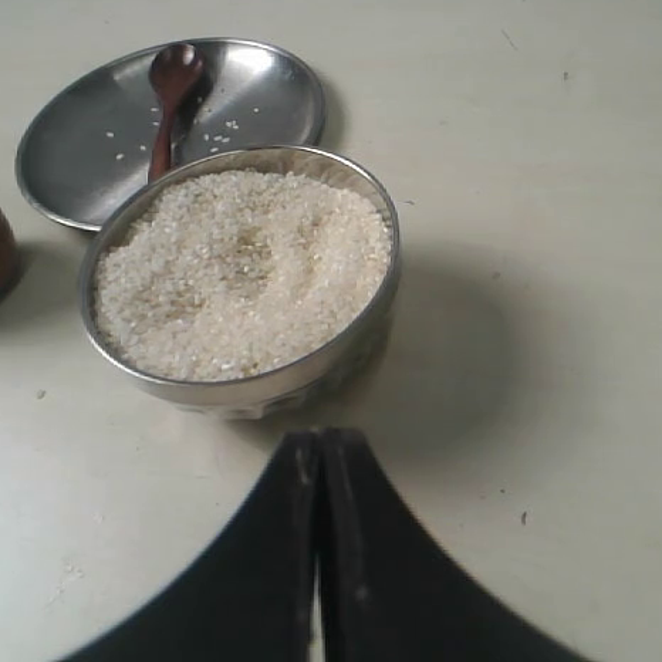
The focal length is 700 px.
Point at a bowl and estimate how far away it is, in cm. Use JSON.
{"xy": [287, 385], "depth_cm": 25.8}
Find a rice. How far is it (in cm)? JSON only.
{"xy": [246, 270], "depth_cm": 31.4}
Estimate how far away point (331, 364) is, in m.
0.264
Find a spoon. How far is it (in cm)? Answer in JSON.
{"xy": [176, 68], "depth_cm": 49.8}
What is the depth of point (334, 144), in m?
0.438
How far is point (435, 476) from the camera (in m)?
0.284
